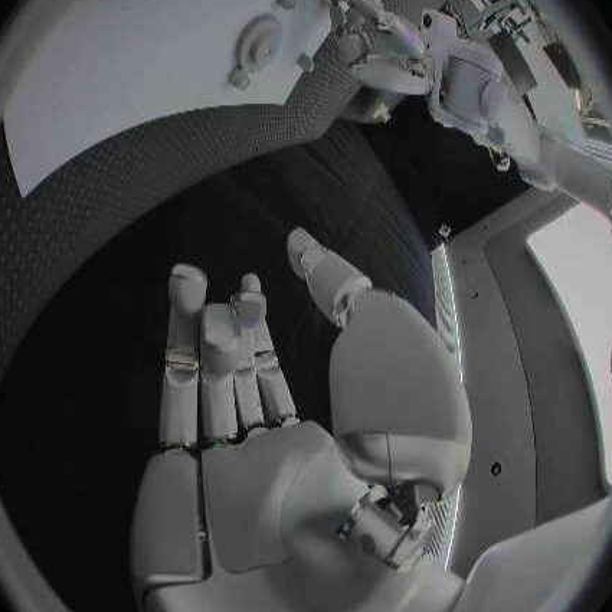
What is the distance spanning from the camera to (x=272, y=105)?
10.96 inches

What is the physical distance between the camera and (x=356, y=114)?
3.790 feet

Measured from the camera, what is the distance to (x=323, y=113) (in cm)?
47.9

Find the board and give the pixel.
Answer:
(133, 97)

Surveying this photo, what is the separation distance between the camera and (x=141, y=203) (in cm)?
18.8

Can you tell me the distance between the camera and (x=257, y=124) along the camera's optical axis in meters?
0.293

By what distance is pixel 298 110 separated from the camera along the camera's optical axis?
14.29 inches

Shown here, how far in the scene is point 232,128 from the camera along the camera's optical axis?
9.70 inches

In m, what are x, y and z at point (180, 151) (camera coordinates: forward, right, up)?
(0.191, -0.161, 0.163)

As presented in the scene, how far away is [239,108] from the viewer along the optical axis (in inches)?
8.68

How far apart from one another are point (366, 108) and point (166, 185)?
153.0 cm

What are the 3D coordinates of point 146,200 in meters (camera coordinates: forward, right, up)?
(0.192, -0.213, 0.115)

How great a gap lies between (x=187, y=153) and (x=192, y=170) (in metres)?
0.039
